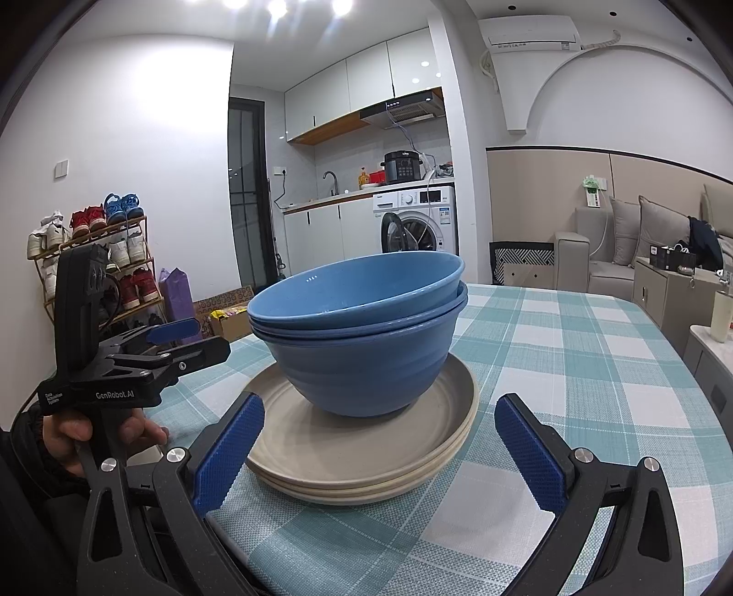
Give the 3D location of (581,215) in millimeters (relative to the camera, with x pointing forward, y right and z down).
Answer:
(1545, 1454, -736)

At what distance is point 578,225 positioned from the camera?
1.583 meters

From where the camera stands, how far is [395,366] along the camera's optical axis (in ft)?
0.523

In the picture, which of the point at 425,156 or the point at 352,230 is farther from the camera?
the point at 352,230

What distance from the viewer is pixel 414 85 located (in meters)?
1.647

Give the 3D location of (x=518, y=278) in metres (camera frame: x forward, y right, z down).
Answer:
(2.092, 1.136, -0.314)

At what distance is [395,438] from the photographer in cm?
19.1

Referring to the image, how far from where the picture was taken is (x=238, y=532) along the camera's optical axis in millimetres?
122

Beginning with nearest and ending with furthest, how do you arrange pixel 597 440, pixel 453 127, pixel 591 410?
pixel 597 440 → pixel 591 410 → pixel 453 127

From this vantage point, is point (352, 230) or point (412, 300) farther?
point (352, 230)

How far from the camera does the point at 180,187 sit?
1297mm

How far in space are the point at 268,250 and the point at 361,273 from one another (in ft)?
8.842

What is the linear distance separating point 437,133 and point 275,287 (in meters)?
2.501

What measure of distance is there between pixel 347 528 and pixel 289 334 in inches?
4.79

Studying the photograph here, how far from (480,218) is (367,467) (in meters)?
1.926

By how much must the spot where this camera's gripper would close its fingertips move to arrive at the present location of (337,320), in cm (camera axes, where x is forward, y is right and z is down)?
(0.9, -2.2, -3.5)

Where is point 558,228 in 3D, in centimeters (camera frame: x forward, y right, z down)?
(177.6, 137.5, -68.5)

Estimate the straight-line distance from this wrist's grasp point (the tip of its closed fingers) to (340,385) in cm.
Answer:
4.3

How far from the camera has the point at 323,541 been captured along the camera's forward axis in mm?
124

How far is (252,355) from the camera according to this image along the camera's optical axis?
390 mm

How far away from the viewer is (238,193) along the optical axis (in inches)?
89.84

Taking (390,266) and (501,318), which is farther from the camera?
(501,318)

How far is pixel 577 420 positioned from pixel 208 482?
0.862ft

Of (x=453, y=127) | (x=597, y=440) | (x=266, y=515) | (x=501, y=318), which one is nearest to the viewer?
(x=266, y=515)

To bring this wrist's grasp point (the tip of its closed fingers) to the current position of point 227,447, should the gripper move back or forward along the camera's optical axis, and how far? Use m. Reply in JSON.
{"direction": "back", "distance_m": 0.054}

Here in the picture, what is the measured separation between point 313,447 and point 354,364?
8.7cm

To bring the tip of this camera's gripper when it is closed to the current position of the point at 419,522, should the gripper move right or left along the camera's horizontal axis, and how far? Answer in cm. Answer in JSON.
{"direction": "right", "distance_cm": 2.3}
